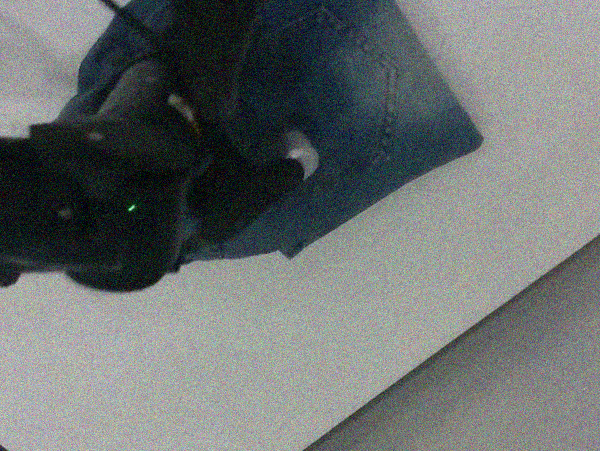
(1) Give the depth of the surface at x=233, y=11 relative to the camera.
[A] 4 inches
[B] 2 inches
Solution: A
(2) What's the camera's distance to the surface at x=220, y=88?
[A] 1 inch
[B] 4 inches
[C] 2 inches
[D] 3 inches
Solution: B
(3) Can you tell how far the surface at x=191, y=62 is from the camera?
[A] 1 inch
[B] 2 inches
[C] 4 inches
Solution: C
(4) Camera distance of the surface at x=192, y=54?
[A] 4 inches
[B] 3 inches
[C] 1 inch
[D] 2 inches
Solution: A
